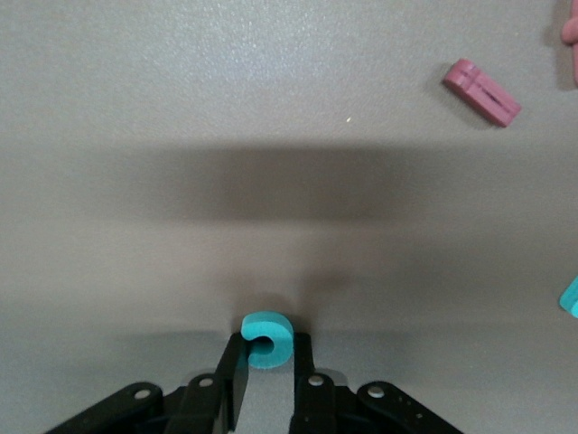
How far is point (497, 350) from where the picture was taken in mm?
156

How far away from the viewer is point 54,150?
128mm

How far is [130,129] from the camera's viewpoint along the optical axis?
126 millimetres

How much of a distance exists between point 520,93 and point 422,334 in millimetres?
102

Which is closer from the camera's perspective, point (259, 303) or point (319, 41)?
point (319, 41)

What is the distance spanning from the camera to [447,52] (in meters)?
0.12

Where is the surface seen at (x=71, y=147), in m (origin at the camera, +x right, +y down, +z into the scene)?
(-0.081, -0.027, 0.127)

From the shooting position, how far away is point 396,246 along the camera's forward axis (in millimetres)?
140

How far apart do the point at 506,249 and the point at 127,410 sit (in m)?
0.15

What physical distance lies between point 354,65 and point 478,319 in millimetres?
117

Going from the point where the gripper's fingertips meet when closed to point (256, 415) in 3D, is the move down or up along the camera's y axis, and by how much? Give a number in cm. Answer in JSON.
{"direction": "down", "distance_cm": 3.1}

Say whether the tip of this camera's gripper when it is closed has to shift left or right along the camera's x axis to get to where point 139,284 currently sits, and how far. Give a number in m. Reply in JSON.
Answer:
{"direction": "left", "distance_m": 0.053}

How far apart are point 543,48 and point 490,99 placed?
0.084 ft

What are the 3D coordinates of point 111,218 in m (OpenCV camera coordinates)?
(-0.070, -0.001, 0.136)

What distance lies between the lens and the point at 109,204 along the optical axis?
5.28 inches

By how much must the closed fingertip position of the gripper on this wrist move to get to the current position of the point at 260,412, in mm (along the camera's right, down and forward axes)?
(-5, 29, 2)

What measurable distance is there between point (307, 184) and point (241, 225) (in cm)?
3.0

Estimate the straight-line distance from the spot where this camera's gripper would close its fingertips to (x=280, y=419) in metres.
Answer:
0.03

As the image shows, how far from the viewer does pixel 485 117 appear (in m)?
0.12

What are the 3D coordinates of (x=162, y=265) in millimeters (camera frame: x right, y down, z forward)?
(-53, 18, 142)

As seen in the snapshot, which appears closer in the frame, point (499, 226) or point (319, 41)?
point (319, 41)

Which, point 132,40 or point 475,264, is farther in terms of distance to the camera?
point 475,264

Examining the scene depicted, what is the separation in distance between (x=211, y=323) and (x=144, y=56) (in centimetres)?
10.6

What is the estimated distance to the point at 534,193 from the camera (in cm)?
13.4

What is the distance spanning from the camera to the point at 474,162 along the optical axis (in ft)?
0.43
